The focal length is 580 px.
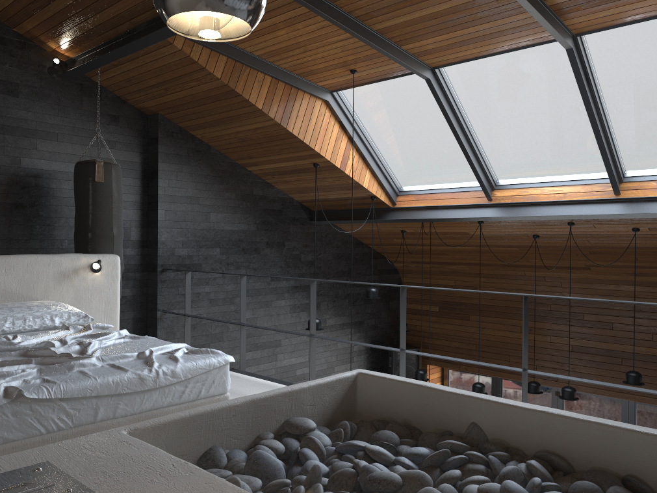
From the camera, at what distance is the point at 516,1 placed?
13.6 feet

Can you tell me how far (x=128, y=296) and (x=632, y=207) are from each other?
5204mm

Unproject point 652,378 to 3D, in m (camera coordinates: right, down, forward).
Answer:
(4.05, 1.66, 7.21)

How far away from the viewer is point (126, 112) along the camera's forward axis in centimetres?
629

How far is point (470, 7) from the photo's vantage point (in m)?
4.28

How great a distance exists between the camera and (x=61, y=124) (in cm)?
576

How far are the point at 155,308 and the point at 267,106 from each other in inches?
100

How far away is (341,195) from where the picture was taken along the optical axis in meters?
7.29

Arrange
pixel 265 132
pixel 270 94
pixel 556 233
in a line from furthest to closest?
pixel 556 233 > pixel 265 132 > pixel 270 94

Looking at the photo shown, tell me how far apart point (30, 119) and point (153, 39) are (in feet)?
5.89

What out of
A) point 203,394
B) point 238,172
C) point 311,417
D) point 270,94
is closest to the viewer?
point 311,417

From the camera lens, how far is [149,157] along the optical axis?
21.2 ft

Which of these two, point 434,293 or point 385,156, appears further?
point 434,293

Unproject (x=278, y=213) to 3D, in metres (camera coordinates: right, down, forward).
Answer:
(-0.67, -0.44, 7.68)

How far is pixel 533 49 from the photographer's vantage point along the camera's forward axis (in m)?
4.92

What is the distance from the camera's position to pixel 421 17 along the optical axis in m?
4.50

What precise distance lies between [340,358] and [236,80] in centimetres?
469

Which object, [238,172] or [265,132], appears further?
[238,172]

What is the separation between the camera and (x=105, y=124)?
6.11m

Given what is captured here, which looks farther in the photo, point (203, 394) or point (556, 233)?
point (556, 233)

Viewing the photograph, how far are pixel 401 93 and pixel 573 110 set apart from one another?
1695mm

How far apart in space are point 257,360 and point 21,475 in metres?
5.95

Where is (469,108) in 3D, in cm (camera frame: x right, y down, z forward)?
(141, -138, 575)
